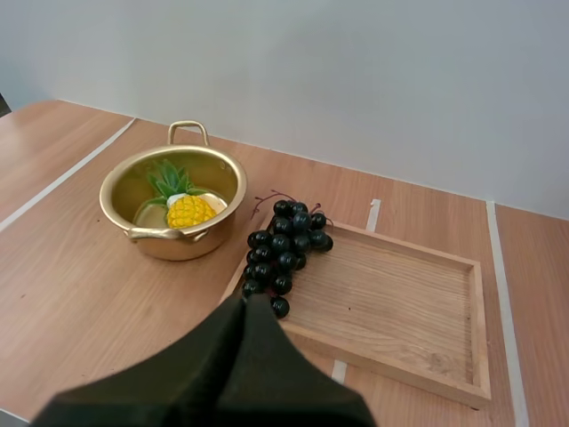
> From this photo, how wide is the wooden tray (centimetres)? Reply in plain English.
Looks like 20.1 centimeters.
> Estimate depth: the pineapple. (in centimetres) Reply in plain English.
It's roughly 39.3 centimeters from the lens.
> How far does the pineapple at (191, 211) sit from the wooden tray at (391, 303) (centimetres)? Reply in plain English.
About 24.5 centimeters, straight-line.
